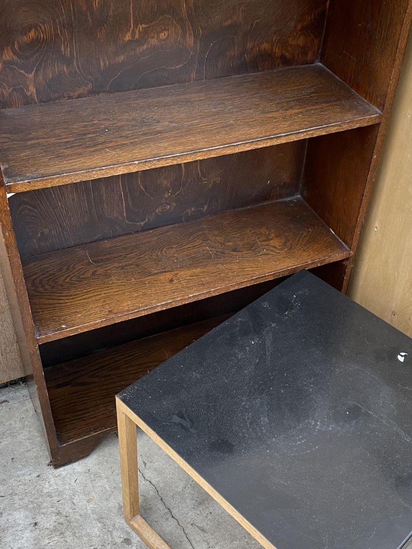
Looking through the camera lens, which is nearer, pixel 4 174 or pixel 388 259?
pixel 4 174

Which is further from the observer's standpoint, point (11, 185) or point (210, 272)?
point (210, 272)

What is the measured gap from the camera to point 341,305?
61.2 inches

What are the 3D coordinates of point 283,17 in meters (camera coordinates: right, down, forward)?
(0.18, -0.60, 1.55)

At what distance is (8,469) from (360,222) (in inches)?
45.2

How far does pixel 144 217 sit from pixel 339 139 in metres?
0.55

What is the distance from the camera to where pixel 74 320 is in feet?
4.95

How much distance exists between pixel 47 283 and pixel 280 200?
72 cm

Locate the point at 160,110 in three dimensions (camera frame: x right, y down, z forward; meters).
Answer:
(-0.10, -0.36, 1.44)

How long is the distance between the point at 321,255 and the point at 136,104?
0.62 m

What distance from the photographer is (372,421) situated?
131cm

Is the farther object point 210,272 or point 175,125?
point 210,272

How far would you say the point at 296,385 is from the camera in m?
1.37

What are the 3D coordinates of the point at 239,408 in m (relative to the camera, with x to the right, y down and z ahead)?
(0.07, 0.27, 1.33)

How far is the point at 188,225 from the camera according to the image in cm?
182

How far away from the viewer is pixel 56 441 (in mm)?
1724

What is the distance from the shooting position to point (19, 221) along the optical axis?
1.59m

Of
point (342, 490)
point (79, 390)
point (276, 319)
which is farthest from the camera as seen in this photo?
point (79, 390)

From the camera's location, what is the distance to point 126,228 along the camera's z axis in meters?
1.76

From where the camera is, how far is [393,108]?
59.8 inches

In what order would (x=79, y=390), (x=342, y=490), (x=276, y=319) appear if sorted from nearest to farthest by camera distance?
1. (x=342, y=490)
2. (x=276, y=319)
3. (x=79, y=390)

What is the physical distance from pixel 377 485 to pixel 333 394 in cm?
22

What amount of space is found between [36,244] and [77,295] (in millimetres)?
186
